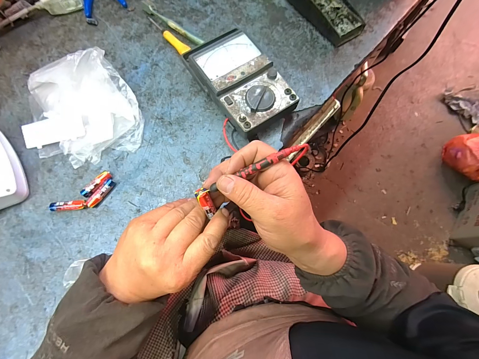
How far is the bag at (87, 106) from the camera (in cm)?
35.1
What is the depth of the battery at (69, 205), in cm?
34.3
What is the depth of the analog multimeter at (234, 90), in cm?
39.2
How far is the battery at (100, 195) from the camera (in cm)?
35.0
